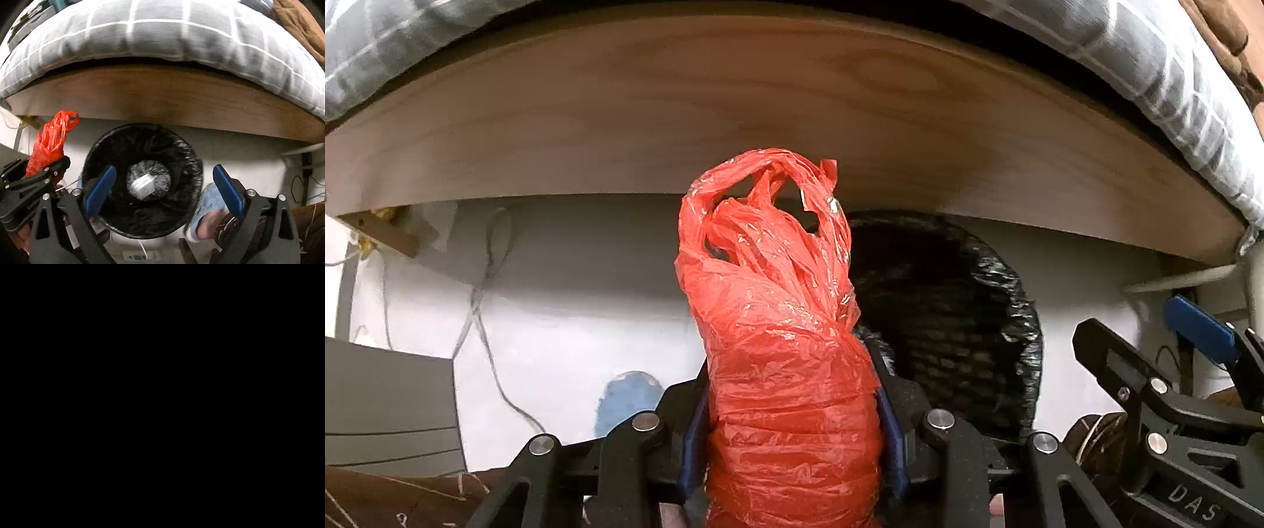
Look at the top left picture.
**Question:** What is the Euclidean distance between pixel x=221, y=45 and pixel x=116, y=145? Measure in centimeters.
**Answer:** 31.3 cm or so.

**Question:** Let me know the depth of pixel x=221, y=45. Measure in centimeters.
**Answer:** Close to 8.5 cm.

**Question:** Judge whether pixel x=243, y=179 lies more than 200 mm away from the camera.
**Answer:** Yes

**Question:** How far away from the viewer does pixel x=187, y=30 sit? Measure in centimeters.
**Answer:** Approximately 7.7 cm.

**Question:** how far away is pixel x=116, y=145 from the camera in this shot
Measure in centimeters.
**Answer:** Looks like 31.6 cm.

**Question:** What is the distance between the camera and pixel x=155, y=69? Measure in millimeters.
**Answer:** 143 mm, roughly.

